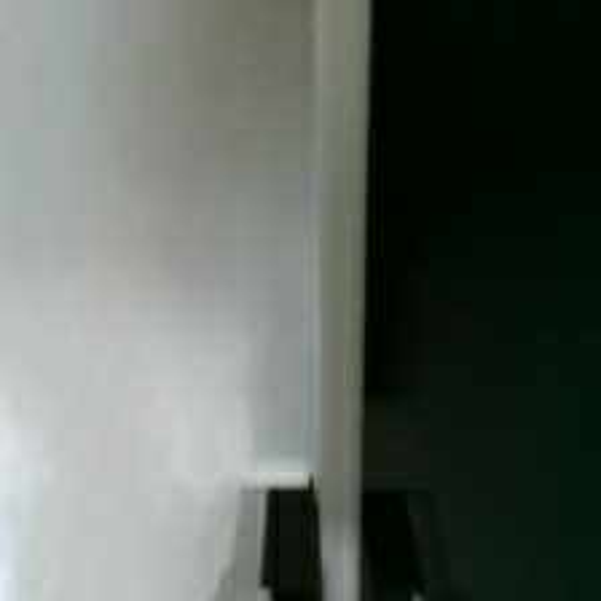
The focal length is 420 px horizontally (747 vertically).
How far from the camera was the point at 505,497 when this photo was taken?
0.411ft

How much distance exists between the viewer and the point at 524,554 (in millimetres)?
129

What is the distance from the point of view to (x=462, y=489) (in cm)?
12.5
